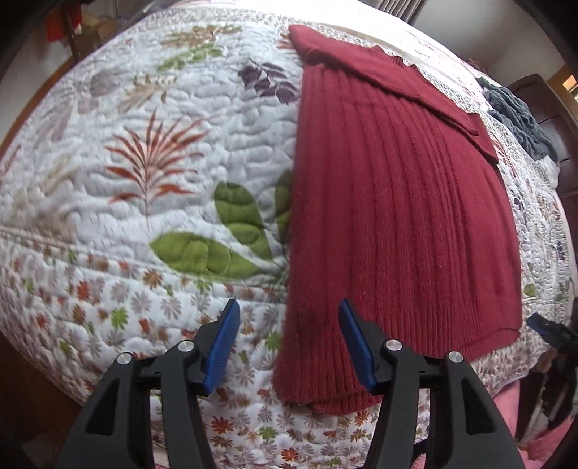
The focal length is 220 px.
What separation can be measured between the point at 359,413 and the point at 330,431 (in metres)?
0.025

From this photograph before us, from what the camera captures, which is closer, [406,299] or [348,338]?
[348,338]

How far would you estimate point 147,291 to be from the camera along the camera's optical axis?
110mm

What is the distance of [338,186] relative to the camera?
15.5 centimetres

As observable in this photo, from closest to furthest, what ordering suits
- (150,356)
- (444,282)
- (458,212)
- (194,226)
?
(150,356) → (194,226) → (444,282) → (458,212)

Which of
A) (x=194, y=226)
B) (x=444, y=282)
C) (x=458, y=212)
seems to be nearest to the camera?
(x=194, y=226)

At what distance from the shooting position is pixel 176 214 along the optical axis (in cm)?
13.6

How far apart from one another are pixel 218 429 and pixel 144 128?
22.5 cm

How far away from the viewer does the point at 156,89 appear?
0.512ft

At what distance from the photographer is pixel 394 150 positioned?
0.195m

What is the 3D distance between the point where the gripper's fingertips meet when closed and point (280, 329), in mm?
19

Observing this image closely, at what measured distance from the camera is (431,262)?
168mm

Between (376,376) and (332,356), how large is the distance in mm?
60

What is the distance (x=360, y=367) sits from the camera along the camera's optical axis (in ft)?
0.249

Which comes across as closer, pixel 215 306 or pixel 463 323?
pixel 215 306

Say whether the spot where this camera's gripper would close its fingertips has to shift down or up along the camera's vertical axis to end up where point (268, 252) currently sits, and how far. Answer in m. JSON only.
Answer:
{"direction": "up", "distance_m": 0.030}

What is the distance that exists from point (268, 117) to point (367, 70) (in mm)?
235

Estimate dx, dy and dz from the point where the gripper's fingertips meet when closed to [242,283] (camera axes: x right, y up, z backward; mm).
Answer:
(-29, 11, -6)

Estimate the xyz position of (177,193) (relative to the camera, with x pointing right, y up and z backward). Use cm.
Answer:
(-7.9, 3.7, -14.0)

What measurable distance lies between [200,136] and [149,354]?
0.164 meters

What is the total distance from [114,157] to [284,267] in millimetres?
155

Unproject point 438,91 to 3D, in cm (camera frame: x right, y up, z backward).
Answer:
(37.6, 38.8, -35.7)

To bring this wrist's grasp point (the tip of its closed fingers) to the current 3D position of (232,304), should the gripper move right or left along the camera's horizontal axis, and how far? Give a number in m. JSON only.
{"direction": "left", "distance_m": 0.030}

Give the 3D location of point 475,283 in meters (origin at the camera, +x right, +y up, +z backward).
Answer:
(0.219, -0.044, -0.189)

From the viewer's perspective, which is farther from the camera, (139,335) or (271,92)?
(271,92)

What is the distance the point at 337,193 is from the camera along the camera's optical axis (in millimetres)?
153

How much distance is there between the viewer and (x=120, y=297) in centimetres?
10.0
